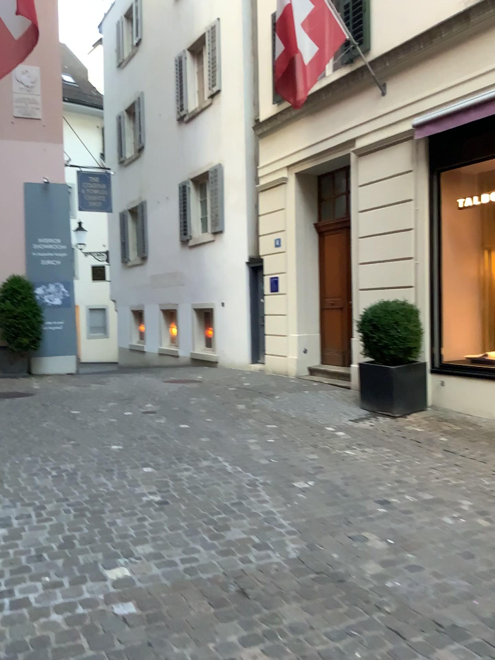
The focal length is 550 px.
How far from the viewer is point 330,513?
11.6ft

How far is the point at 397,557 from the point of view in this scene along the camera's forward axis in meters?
2.95

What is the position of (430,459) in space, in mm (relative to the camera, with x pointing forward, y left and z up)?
(4934, -1653, -1222)

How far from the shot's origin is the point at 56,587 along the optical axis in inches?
97.3

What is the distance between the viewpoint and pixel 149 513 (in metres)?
3.39

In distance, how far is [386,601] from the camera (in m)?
2.50

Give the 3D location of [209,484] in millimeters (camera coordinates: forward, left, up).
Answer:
(3980, 272, -1172)

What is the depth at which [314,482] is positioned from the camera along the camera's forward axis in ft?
13.6

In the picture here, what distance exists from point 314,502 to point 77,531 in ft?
5.08

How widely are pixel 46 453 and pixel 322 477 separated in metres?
2.30

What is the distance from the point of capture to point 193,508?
3521 mm

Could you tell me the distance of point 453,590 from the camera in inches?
104

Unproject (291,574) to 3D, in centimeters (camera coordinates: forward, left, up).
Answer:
(270, -22, -124)

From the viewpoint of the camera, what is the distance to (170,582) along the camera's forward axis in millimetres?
2578
